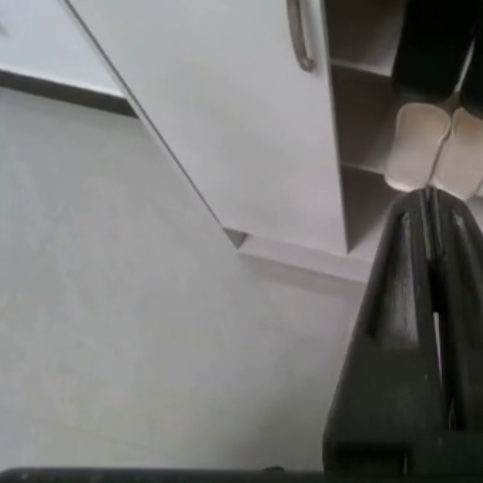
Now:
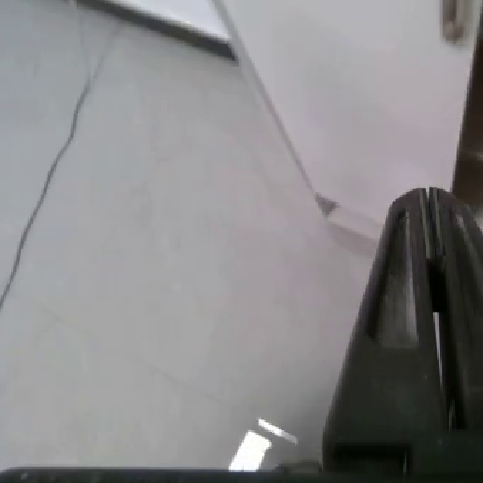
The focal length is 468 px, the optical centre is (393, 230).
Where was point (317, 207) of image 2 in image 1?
[228, 241]
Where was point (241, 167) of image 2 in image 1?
[145, 216]
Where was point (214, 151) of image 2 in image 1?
[115, 205]
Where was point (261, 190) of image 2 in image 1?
[169, 235]
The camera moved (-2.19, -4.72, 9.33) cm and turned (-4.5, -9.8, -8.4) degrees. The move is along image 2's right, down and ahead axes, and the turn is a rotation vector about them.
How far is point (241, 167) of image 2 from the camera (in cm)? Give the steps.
Match in image 1: (145, 216)
Lens distortion: small
Without the rotation = (145, 216) rotated by (4.5, 9.8, 8.4) degrees = (245, 153)
Disparity in y = 153 - 167 = -14 px
Pixels from centre = 153 - 230 = -77 px
Depth = (focal length · move down - pixels from centre · move ahead) / disparity = (468 · (-4.72) - (-77) · 9.33) / (-14) = (-2208.96 - (-718.41)) / (-14) = -1490.55 / (-14) = 106.5 cm
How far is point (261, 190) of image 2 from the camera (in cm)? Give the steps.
Match in image 1: (169, 235)
Lens distortion: small
Without the rotation = (169, 235) rotated by (4.5, 9.8, 8.4) degrees = (264, 174)
Disparity in y = 174 - 190 = -16 px
Pixels from centre = 174 - 230 = -56 px
Depth = (focal length · move down - pixels from centre · move ahead) / disparity = (468 · (-4.72) - (-56) · 9.33) / (-16) = (-2208.96 - (-522.48)) / (-16) = -1686.48 / (-16) = 105.4 cm
